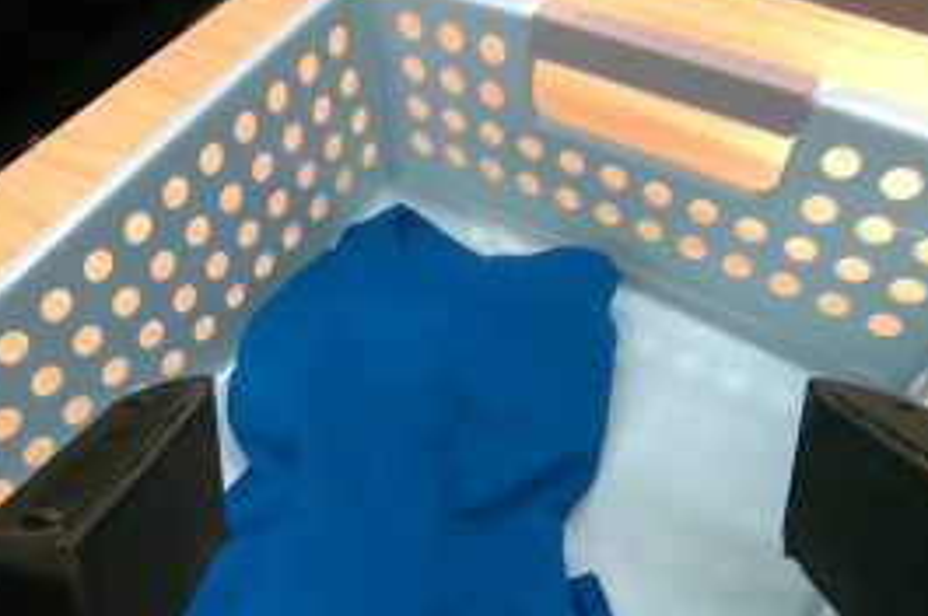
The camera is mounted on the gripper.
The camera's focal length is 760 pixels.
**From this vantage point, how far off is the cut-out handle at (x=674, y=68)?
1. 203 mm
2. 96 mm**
1. 203 mm

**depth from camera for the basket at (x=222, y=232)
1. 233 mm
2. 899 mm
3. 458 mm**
1. 233 mm

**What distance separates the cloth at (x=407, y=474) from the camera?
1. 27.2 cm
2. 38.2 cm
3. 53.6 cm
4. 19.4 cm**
4. 19.4 cm

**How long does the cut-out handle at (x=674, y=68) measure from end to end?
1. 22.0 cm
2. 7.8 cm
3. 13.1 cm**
2. 7.8 cm

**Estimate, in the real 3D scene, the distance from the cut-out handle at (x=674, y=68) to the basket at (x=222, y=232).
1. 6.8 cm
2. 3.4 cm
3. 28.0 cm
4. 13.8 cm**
4. 13.8 cm

